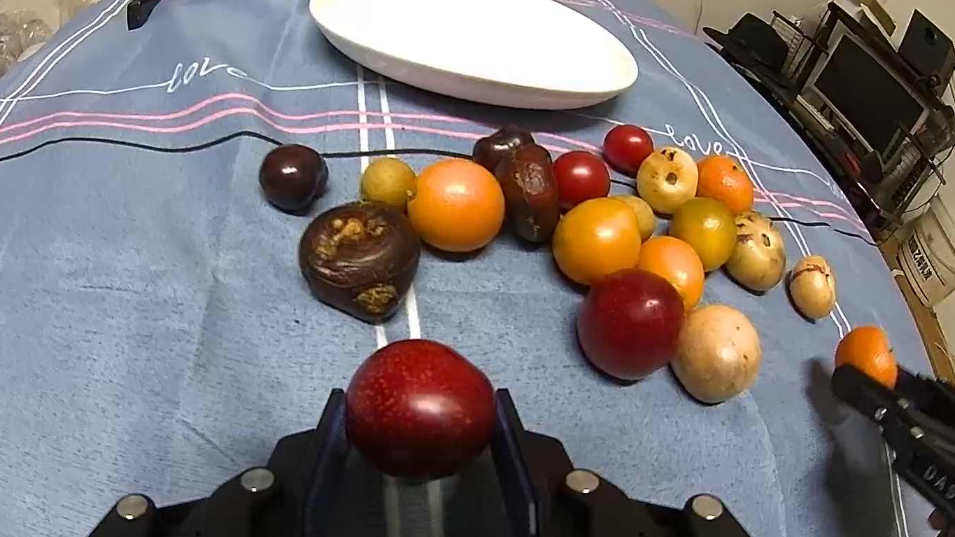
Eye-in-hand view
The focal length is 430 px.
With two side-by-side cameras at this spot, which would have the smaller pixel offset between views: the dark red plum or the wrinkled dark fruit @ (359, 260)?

The wrinkled dark fruit.

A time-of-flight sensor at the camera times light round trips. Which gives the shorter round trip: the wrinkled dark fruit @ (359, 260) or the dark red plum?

The dark red plum.

